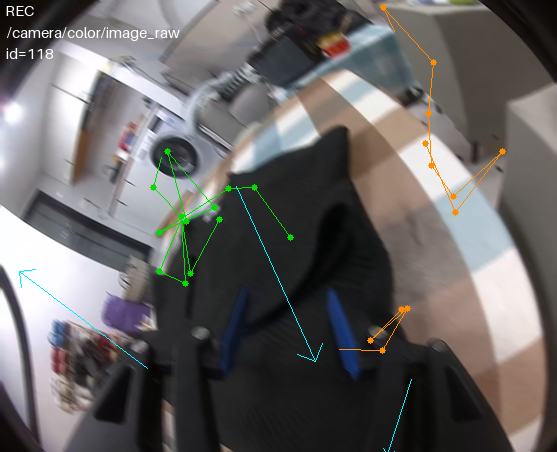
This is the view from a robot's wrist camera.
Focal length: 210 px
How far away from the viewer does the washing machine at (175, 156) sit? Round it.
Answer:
173cm.
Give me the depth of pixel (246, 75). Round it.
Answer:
112cm.
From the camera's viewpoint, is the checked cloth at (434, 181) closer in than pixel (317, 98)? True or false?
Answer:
True.
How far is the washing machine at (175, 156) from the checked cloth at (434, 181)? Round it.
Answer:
211cm.
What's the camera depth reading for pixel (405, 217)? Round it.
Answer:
14cm.
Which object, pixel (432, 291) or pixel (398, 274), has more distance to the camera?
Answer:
Pixel (398, 274).
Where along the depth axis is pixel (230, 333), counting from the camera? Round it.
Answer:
8cm.
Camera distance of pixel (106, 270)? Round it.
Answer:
145cm.
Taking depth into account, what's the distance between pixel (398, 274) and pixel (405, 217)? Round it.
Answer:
4cm.
